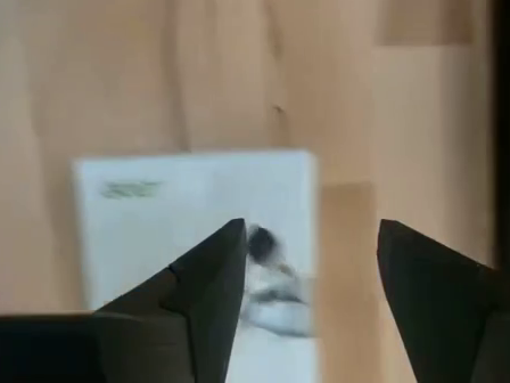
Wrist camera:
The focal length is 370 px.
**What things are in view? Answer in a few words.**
White printed item, wooden surface, black gripper fingers

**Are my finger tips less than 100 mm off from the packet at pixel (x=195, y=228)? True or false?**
true

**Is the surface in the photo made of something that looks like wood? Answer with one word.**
Yes

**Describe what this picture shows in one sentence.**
A blurry view past two dark gripper fingers shows a white, roughly rectangular item with printing on it lying on a wooden surface.

